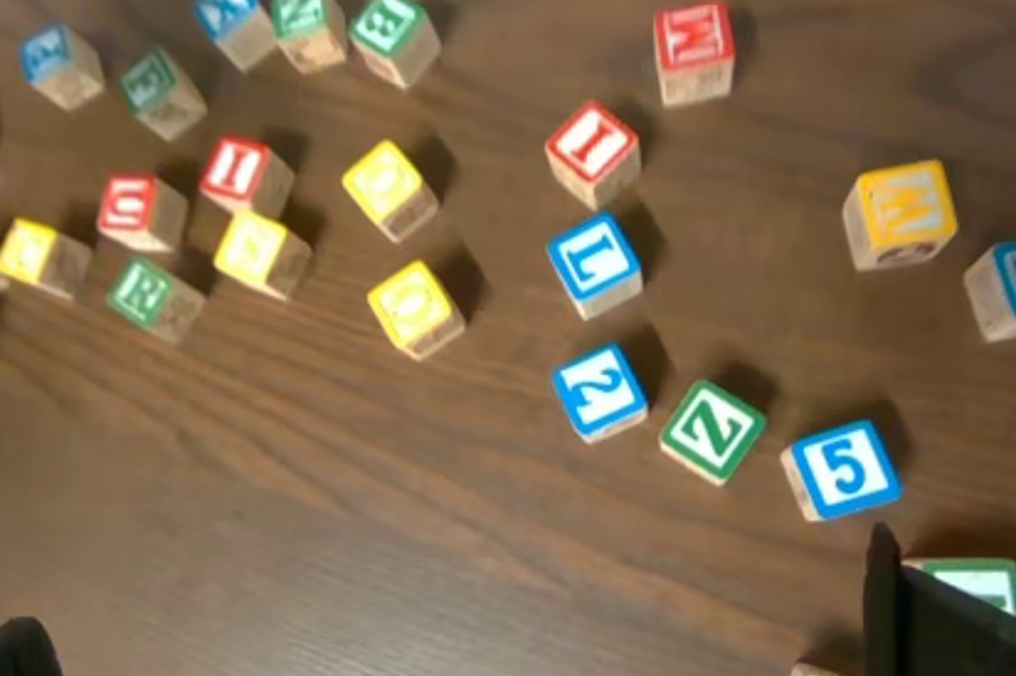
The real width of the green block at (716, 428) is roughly 29 mm.
